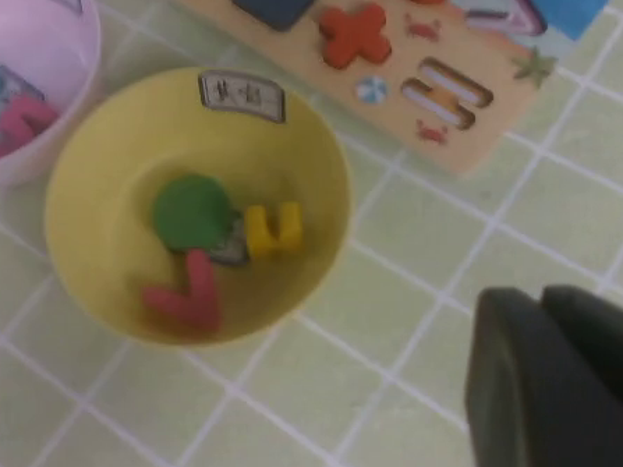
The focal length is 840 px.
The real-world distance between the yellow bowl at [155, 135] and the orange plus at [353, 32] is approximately 10.2 centimeters.
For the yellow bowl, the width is 11.9 centimeters.
